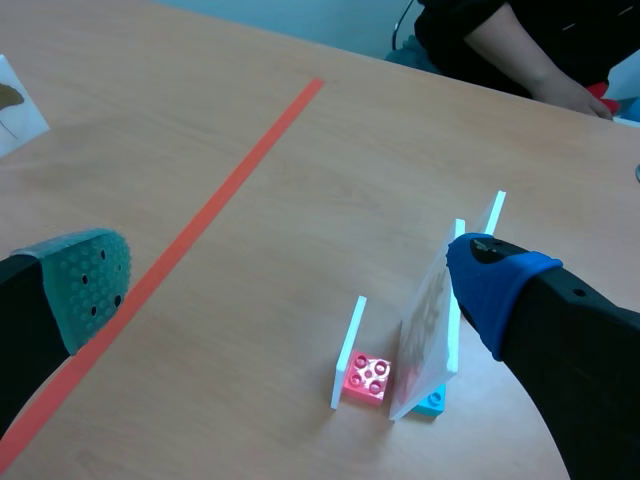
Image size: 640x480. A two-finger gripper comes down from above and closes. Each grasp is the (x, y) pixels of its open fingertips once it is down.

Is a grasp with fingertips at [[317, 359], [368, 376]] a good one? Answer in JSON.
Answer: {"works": true}

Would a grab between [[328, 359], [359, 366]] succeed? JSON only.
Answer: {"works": true}

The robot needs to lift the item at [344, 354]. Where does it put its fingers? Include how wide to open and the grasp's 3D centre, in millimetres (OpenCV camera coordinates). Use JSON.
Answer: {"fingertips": [[330, 341], [367, 353]], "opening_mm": 28, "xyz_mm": [16, 77, 275]}

